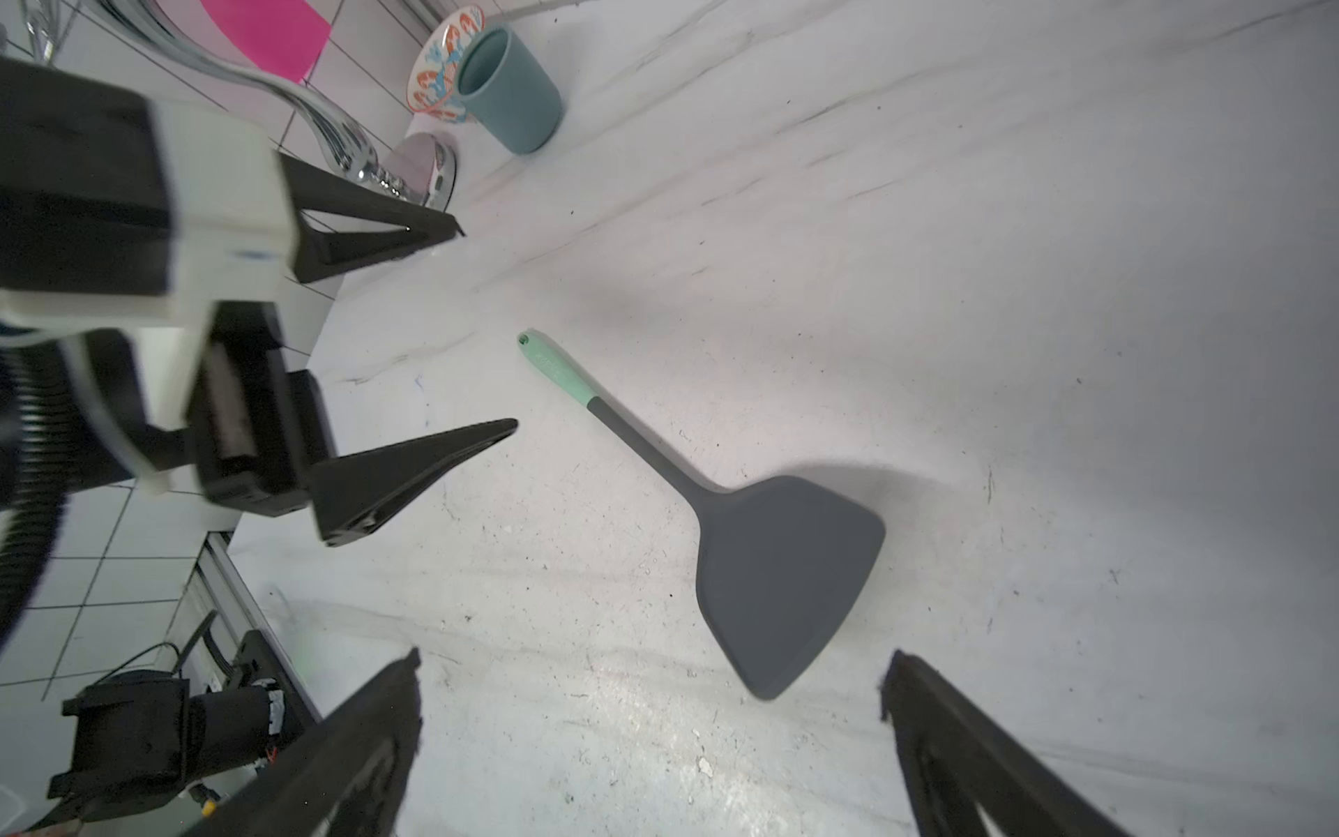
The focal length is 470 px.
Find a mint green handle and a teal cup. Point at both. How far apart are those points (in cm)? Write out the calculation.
Mint green handle: at (537, 350), depth: about 39.4 cm
Teal cup: at (509, 94), depth: about 41.4 cm
Offset across the image: about 21.6 cm
Depth offset = 41.4 - 39.4 = 2.0 cm
Distance = sqrt(offset across the image^2 + depth offset^2) = sqrt(21.6^2 + 2.0^2) = 21.7 cm
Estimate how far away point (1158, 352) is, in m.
0.207
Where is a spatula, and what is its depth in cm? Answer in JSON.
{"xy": [788, 545], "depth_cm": 25.0}
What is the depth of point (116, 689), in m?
0.351
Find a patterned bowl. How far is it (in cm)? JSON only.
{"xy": [429, 91], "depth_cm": 52.4}
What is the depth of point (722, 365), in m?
0.311
